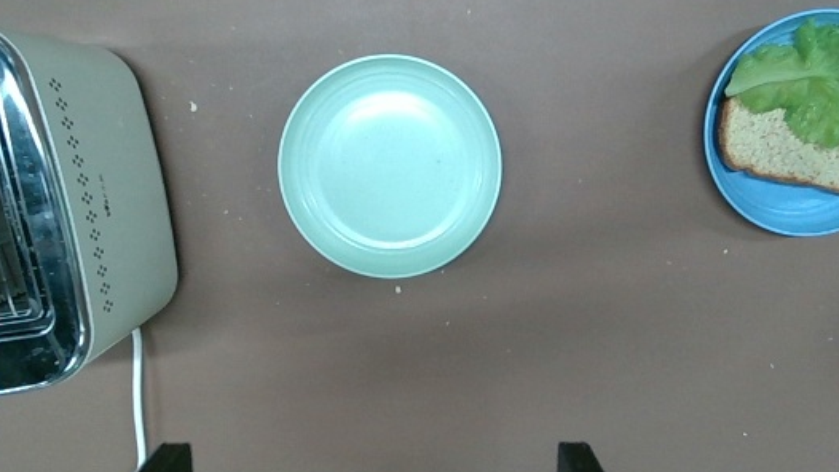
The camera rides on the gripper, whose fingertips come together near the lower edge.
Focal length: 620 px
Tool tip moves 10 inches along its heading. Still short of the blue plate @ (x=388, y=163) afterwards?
Yep
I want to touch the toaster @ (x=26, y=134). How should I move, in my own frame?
Approximately 9 inches left, 4 inches up and 9 inches forward.
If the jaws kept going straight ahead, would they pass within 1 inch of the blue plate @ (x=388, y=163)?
Nope
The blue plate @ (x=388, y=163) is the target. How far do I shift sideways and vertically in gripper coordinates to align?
In the gripper's own frame, pointing the fingers straight at the blue plate @ (x=388, y=163) calls for a shift of 1 inch left and 3 inches up.
